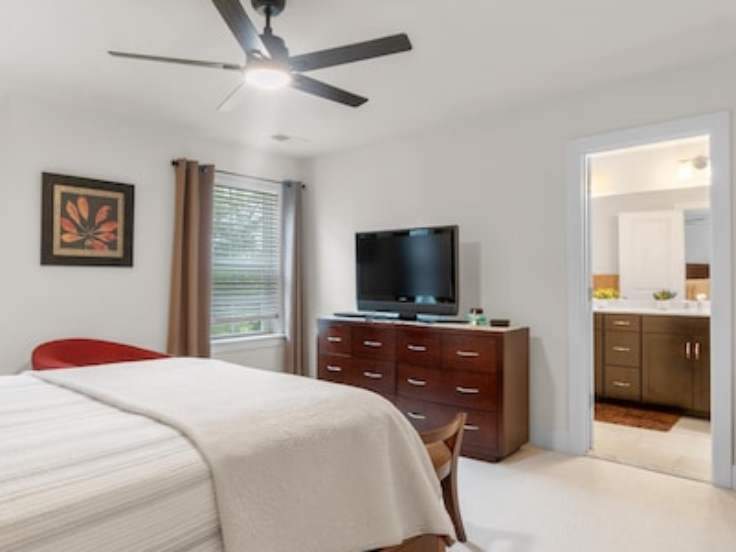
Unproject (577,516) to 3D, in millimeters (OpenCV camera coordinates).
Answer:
(1103, 1277, 2867)

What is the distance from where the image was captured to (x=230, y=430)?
1.55 metres

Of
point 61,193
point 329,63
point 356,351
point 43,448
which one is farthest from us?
point 356,351

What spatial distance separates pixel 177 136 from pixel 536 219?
3026 millimetres

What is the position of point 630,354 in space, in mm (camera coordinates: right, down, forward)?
(2441, 743, 5099)

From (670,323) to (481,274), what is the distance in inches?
73.9

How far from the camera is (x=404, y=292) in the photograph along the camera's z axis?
15.0 feet

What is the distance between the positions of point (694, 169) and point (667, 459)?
2953 mm

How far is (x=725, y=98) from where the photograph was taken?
3.30m

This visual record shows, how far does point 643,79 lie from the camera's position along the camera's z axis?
11.8 feet

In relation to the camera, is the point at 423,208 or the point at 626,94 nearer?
the point at 626,94

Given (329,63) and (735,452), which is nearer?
(329,63)

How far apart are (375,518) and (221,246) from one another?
12.0 feet

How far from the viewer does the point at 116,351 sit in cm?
365

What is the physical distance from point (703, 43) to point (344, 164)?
3.08m

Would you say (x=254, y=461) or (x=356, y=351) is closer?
(x=254, y=461)

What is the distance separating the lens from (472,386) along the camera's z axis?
382 centimetres

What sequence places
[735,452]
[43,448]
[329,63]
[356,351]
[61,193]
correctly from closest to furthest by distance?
1. [43,448]
2. [329,63]
3. [735,452]
4. [61,193]
5. [356,351]

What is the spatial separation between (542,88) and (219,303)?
3.22 m

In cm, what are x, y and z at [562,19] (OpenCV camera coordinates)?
(97, -129, 276)

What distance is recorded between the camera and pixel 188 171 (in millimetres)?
4528

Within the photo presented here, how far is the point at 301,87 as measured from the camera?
2.66 metres

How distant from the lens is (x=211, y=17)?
2.65 meters
